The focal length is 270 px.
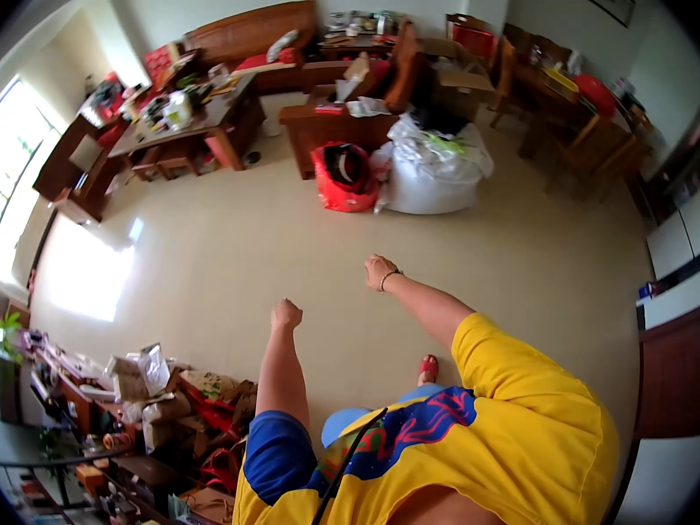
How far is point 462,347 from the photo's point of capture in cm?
34.1

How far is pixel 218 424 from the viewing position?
0.978 m

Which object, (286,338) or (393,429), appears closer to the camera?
(393,429)

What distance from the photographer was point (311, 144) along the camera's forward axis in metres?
1.470

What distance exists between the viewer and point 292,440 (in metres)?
0.266

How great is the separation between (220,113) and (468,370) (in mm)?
2471

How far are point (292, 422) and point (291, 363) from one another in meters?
0.142

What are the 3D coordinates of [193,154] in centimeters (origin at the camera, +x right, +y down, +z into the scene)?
(-132.9, -93.2, 187.2)

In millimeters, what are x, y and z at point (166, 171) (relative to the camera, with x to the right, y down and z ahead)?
(-1718, -866, 1981)

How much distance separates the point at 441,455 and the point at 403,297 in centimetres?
34.2

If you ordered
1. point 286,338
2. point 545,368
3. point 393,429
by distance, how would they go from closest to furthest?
point 545,368 < point 393,429 < point 286,338

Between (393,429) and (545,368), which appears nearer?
(545,368)

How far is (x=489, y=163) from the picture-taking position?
1.223 meters

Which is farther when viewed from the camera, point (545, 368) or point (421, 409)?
point (421, 409)

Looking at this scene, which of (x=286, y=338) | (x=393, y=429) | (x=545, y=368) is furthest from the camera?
(x=286, y=338)

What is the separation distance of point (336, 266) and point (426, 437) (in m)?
1.392

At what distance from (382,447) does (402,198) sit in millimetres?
1362

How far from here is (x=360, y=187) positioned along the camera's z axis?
4.774ft

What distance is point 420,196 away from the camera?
136.9 centimetres

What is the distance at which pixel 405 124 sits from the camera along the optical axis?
4.032ft

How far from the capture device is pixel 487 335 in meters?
0.317

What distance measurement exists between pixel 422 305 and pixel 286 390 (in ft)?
0.910

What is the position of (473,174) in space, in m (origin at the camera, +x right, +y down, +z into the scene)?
(0.640, -0.459, 1.233)
